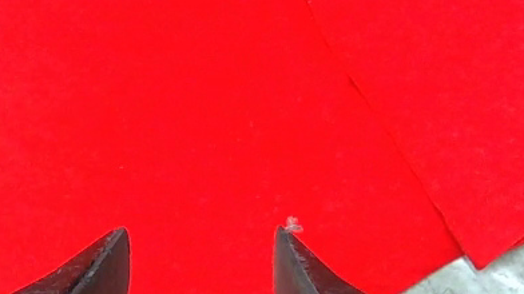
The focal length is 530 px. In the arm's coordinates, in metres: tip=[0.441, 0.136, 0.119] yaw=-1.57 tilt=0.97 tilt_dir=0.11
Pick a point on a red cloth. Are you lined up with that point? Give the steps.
Red cloth: at (39, 55)
Spot straight below the gripper: (243, 236)
Offset right in the image ≈ -0.107 m
Offset up in the image ≈ 0.094 m
Image right, in the arm's axes = (cos(yaw), sin(yaw)) = (cos(-1.57), sin(-1.57)) = (0.001, -1.000)
Image up, in the arm's axes = (-sin(yaw), cos(yaw)) = (1.000, 0.001)
Move = offset right × image right + offset up × image up = -0.107 × (0.001, -1.000) + 0.094 × (1.000, 0.001) = (0.094, 0.107) m
Target = tip + move = (0.441, 0.136) + (0.094, 0.107) = (0.535, 0.243) m
Length of the move = √(0.094² + 0.107²) = 0.142 m
Lined up (within 0.02 m)? 0.142 ≥ 0.02, so no
